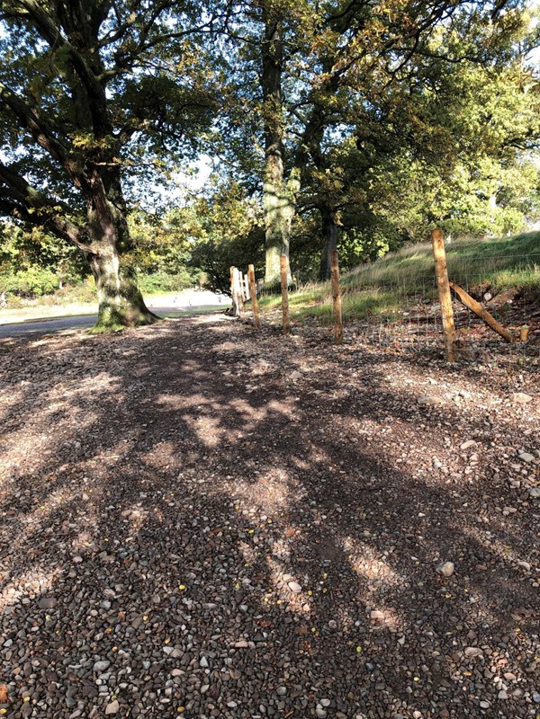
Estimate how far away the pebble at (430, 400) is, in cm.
500.0
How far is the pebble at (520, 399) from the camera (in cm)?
475.8
